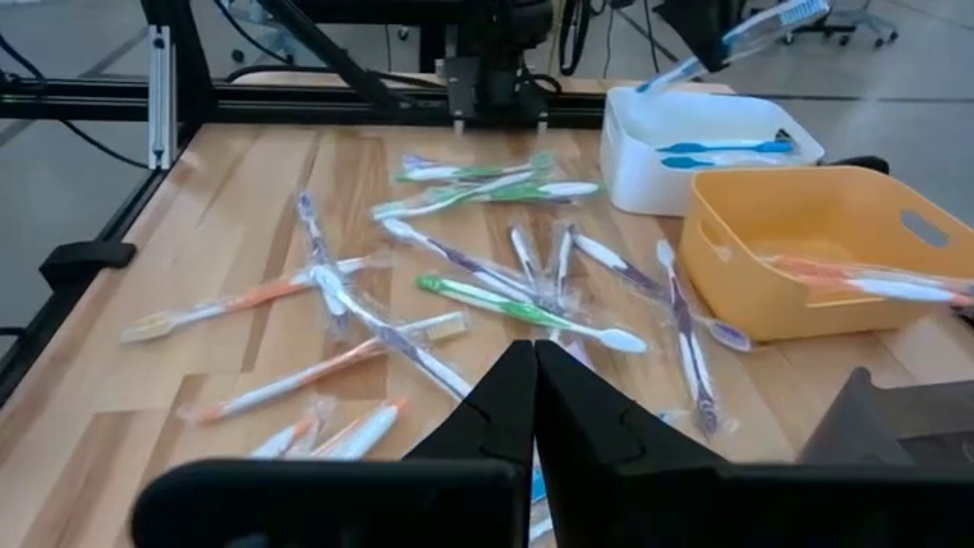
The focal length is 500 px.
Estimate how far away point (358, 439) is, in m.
0.284
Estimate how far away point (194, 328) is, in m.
0.357
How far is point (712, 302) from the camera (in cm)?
39.6
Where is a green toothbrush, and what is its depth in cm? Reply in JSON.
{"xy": [478, 297], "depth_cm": 38.8}
